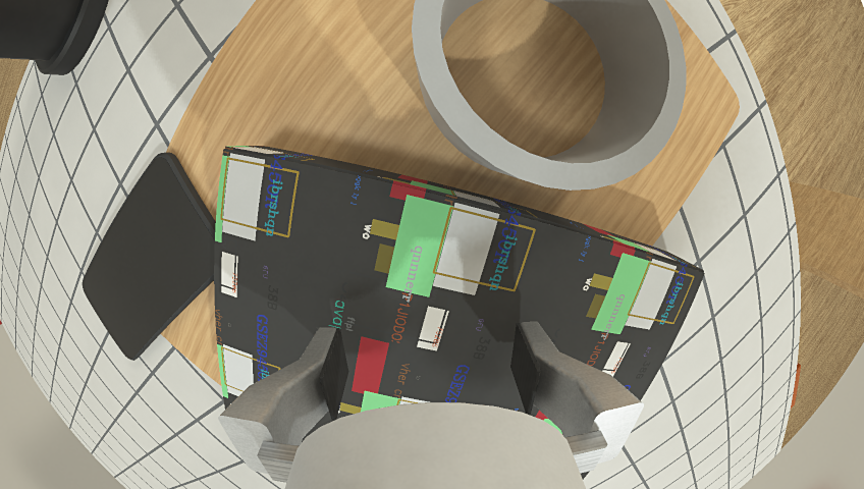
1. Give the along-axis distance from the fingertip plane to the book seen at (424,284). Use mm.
11 millimeters
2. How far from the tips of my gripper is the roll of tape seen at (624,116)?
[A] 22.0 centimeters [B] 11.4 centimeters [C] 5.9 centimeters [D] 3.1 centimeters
[B]
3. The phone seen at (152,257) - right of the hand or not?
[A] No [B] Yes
[A]
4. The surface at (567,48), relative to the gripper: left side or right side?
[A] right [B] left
[A]
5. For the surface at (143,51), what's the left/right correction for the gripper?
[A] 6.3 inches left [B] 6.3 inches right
[A]
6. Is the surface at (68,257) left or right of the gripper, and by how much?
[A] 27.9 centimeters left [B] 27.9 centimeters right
[A]
